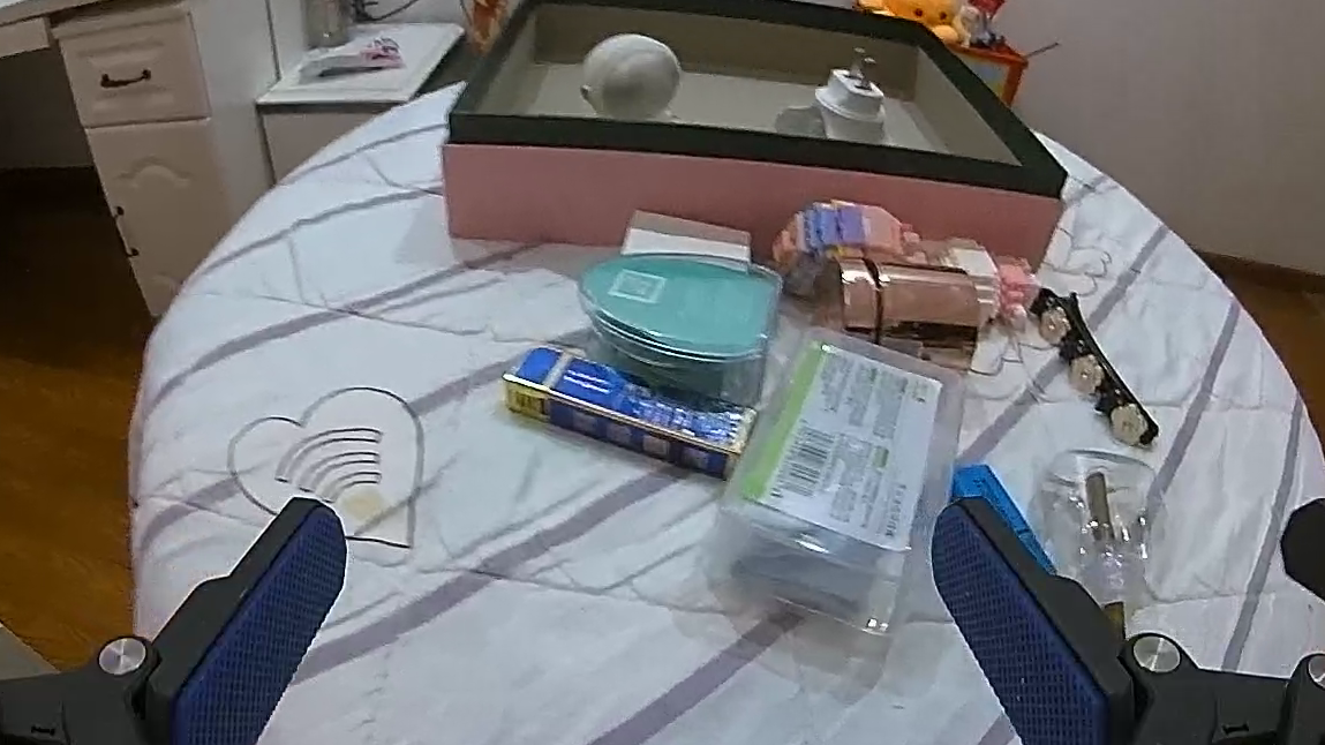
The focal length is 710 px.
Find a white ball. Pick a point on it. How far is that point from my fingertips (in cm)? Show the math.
Where the fingertips would meet: pixel (630, 483), depth ≈ 13.1 cm
White ball: pixel (633, 72), depth ≈ 31.4 cm
Forward = object depth - fingertip depth = 31.4 - 13.1 = 18.3 cm
Right of the fingertips ≈ 0.1 cm
Down from the fingertips ≈ -13.8 cm
Distance = √(forward² + right² + down²) = √(18.3² + 0.1² + (-13.8)²) = 22.9 cm
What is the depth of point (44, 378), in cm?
109.4
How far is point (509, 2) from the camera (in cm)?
135.5
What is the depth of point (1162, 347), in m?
0.274
